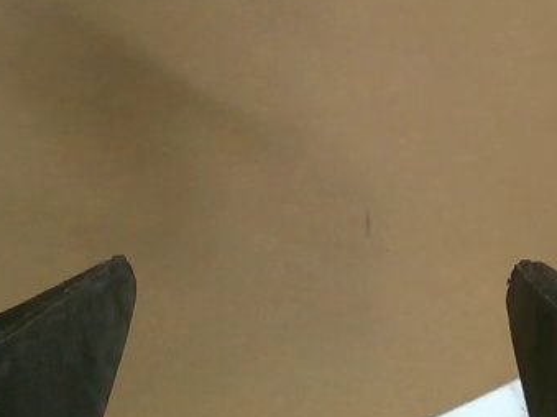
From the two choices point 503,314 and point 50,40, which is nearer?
point 50,40

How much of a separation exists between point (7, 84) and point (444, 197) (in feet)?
0.513

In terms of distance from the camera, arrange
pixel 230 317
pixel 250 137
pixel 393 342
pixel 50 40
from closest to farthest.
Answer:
pixel 50 40 → pixel 250 137 → pixel 230 317 → pixel 393 342

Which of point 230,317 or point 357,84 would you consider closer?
point 357,84

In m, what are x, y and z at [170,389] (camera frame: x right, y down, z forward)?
(-0.040, 0.068, 0.249)

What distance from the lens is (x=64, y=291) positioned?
12.4 centimetres

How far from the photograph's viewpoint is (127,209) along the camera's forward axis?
222mm

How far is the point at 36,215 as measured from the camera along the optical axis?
21.6 cm

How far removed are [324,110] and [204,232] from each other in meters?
0.060

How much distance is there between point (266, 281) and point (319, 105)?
0.224 feet

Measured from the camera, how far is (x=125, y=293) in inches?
5.81

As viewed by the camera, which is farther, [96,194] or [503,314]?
[503,314]

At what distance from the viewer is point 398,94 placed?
22.9 cm

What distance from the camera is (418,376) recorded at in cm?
27.5

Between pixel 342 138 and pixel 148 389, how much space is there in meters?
0.118

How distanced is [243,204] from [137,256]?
0.041 metres

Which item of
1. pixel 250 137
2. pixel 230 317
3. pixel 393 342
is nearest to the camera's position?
pixel 250 137

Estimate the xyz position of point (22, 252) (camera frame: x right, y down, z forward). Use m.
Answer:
(-0.083, 0.014, 0.219)

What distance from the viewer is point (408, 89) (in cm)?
22.9

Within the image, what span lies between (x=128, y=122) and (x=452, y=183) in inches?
4.78

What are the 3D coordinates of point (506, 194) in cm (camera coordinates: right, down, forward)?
(9.3, -0.6, 25.3)

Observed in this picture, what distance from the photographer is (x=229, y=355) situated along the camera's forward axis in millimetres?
250

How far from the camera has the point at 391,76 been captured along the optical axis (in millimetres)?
226
